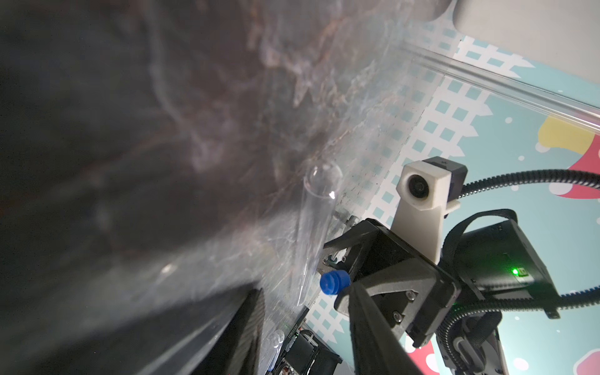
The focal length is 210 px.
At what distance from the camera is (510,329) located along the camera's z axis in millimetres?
586

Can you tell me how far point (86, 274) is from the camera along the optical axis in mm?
27

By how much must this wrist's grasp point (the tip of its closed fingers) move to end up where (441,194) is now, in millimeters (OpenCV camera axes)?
(116, -41, 79)

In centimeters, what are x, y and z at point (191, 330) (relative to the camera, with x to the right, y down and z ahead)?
(-3.3, 4.1, 6.1)

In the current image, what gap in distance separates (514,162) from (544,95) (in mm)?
161

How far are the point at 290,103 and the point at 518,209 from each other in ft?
2.578

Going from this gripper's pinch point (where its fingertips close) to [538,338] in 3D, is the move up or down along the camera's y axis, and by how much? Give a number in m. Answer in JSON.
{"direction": "down", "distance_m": 0.346}

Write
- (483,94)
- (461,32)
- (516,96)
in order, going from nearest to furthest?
(461,32) < (516,96) < (483,94)

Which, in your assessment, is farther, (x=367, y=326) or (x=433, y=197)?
(x=433, y=197)

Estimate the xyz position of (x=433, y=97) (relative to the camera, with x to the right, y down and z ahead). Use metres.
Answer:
(0.394, -0.237, 0.629)

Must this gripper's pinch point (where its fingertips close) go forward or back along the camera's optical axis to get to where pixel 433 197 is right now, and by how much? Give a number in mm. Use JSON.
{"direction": "forward", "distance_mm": 78}

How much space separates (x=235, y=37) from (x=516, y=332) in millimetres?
916

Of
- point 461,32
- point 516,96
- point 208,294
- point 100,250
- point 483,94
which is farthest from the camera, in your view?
point 483,94

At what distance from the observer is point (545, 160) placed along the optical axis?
0.536 meters

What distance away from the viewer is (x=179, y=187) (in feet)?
0.108

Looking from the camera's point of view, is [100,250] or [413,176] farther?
[413,176]

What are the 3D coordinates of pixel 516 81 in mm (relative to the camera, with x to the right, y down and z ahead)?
(540, -237, 526)

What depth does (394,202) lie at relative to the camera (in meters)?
0.695

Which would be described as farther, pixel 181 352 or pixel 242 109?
pixel 181 352

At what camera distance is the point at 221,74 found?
0.097 ft

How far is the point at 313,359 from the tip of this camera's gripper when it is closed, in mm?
516

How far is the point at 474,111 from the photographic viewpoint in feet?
1.937

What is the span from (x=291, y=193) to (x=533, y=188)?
77.3 centimetres

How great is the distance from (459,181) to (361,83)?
159 millimetres

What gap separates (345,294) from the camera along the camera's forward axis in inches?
6.20

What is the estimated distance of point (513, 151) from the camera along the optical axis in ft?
1.843

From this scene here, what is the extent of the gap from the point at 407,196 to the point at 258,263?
0.163m
